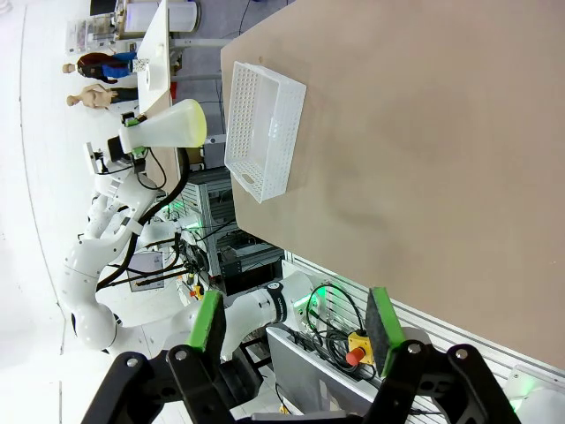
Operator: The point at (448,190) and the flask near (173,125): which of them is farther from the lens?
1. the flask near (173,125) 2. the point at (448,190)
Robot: 1. the flask near (173,125)
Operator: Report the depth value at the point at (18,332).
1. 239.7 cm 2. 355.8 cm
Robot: 2. 355.8 cm
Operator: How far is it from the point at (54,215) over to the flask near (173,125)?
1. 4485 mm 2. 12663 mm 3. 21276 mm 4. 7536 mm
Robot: 1. 4485 mm
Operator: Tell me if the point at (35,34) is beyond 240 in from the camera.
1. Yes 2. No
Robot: 2. No
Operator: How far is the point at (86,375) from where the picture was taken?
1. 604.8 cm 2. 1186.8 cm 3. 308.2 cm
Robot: 3. 308.2 cm
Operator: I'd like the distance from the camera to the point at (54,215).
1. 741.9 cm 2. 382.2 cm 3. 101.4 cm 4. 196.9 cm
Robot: 2. 382.2 cm
